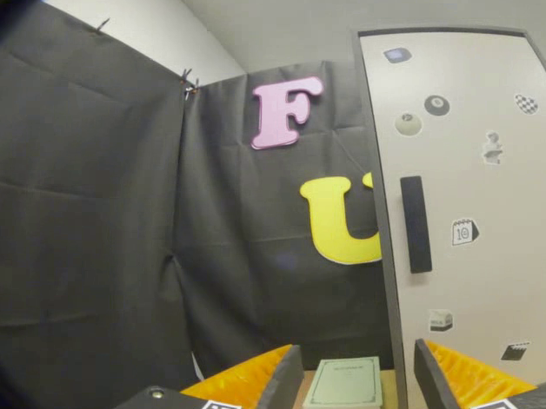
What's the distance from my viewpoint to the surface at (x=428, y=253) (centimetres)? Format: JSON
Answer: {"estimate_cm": 37}
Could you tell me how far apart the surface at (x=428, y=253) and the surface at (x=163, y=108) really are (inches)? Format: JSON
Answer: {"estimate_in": 47}
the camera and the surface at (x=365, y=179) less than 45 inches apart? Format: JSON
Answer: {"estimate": true}
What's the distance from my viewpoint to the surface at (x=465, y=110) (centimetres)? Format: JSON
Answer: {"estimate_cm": 38}
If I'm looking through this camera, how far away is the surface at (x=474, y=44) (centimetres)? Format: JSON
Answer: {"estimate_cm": 39}
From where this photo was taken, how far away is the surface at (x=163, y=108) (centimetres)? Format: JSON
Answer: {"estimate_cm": 112}
